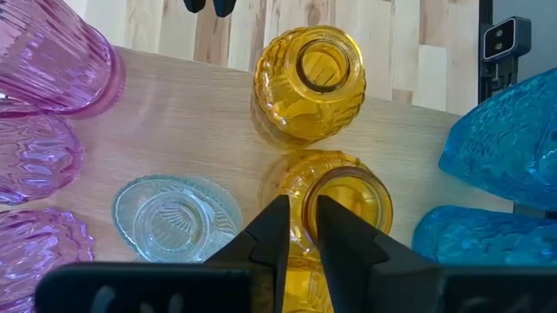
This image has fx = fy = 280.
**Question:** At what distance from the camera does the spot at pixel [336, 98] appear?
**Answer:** Around 0.12m

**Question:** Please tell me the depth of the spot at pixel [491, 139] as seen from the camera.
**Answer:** Around 0.18m

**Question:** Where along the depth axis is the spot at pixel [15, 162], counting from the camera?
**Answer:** Around 0.14m

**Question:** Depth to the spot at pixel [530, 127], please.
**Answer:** Around 0.15m

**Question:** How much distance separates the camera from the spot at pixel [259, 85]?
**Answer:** Around 0.14m

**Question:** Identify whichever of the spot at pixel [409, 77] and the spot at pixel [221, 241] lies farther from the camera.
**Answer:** The spot at pixel [409, 77]

